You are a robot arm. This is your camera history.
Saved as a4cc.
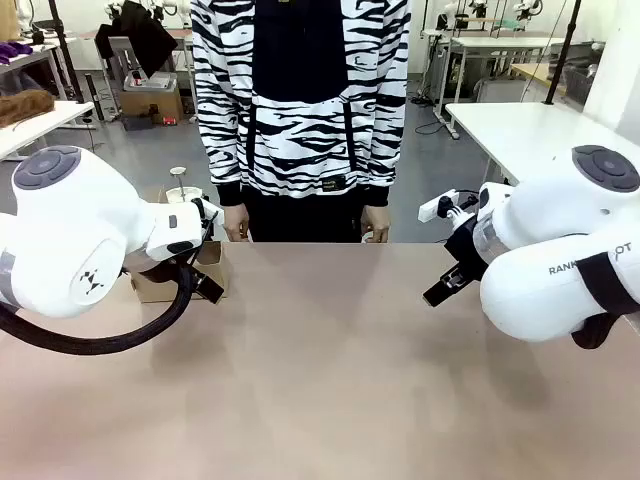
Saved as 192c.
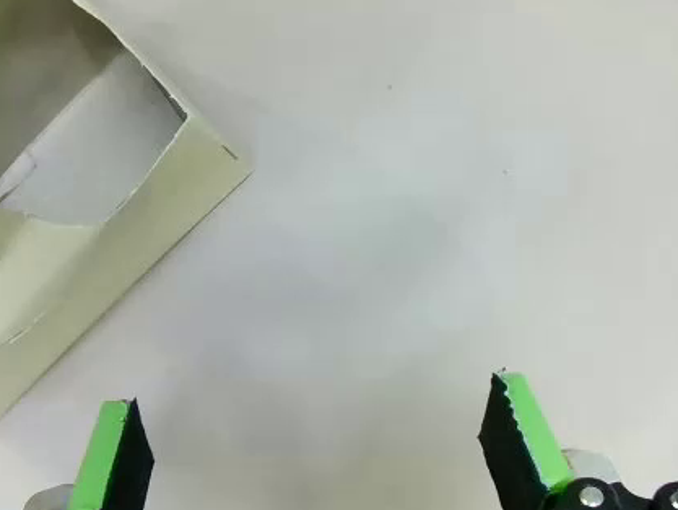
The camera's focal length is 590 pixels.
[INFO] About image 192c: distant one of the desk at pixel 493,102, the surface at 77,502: desk at pixel 493,102
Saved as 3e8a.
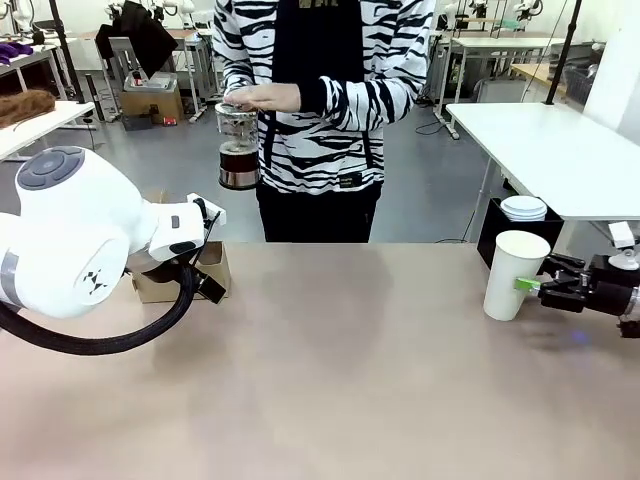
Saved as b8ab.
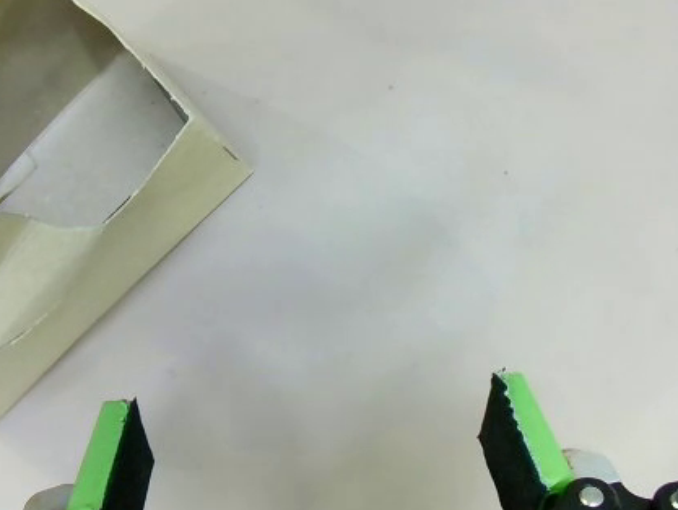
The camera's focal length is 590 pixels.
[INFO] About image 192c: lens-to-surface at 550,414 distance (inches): 9.1
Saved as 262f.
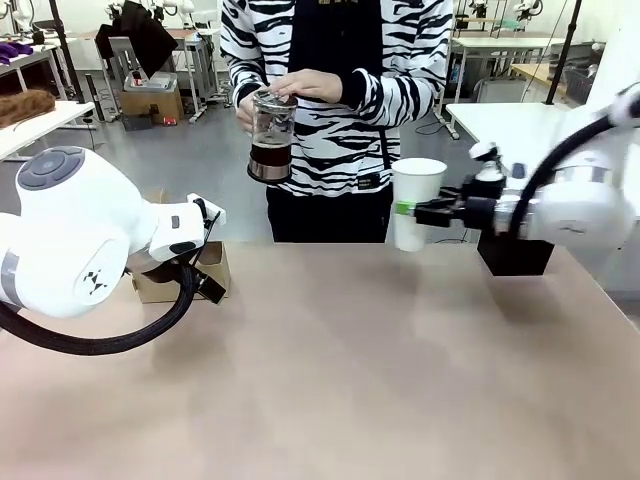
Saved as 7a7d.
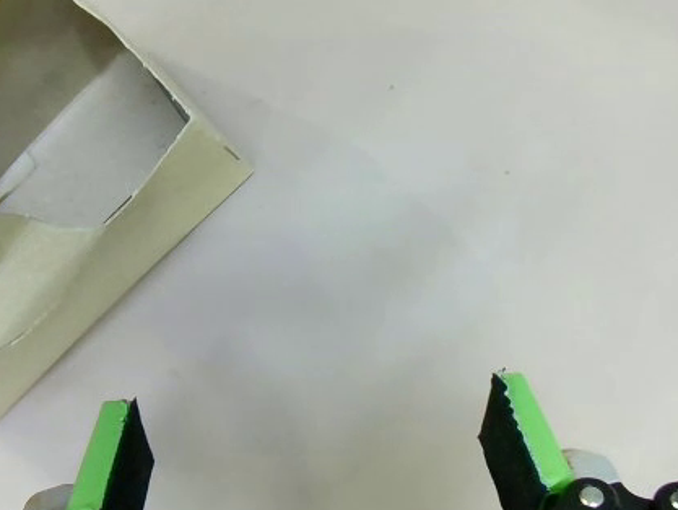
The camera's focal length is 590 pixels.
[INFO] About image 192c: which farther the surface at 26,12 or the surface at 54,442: surface at 54,442
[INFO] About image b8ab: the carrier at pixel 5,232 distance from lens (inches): 5.1
